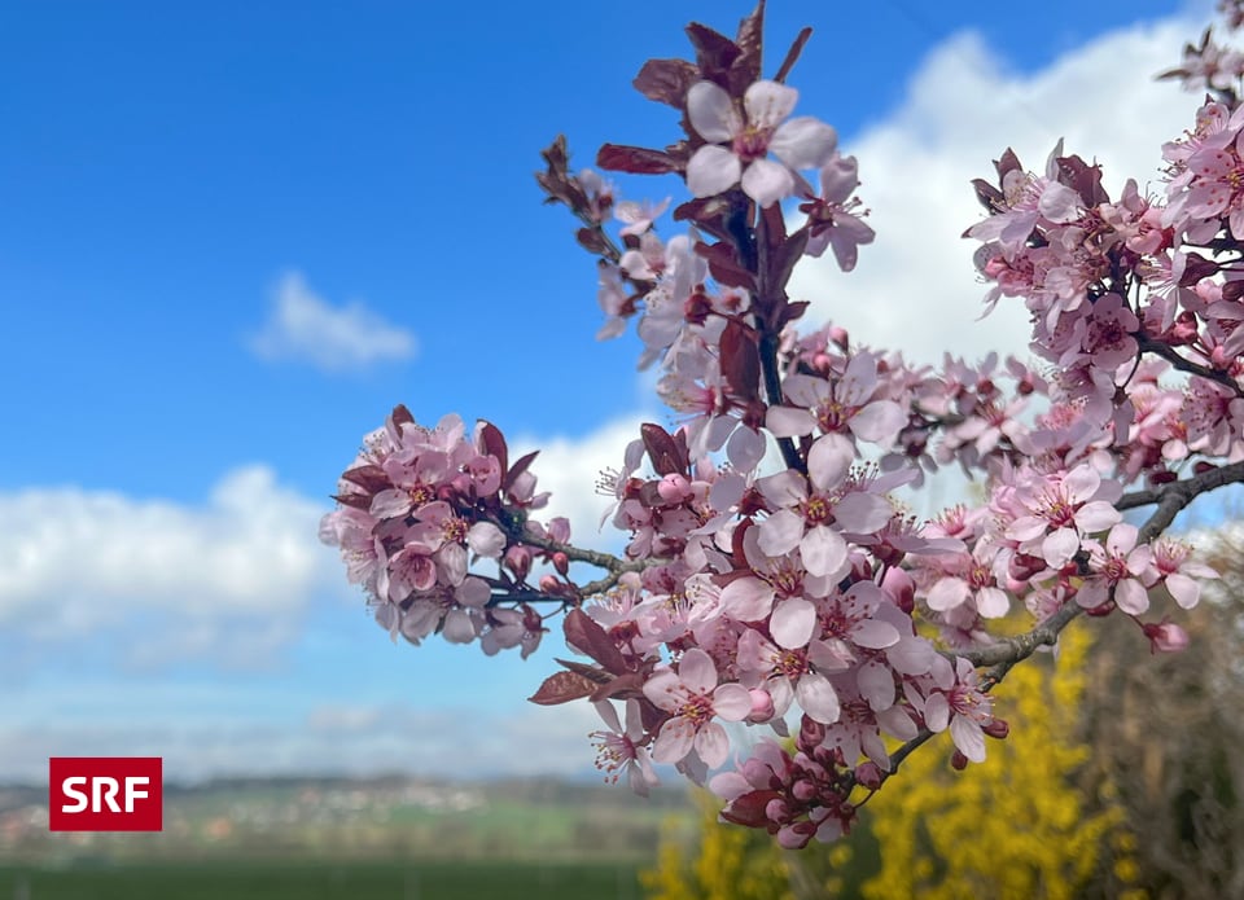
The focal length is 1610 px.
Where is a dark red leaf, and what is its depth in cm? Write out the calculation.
Pixel: (740, 361)
Edge pixels: (732, 319), (748, 400)
Size in the image = sqrt((748 - 732)**2 + (400 - 319)**2) = 83 px
True size ~ 1.3 cm
Distance from the camera = focal length * true size / size in the image = 1610 * 1.3 / 83 = 25.2 cm
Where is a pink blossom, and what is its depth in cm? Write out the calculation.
Pixel: (753, 141)
Edge pixels: (696, 132), (833, 148)
Size in the image = sqrt((833 - 696)**2 + (148 - 132)**2) = 138 px
True size ~ 2.1 cm
Distance from the camera = focal length * true size / size in the image = 1610 * 2.1 / 138 = 24.5 cm
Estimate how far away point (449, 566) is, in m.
0.327
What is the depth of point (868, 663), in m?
0.260
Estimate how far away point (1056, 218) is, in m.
0.289
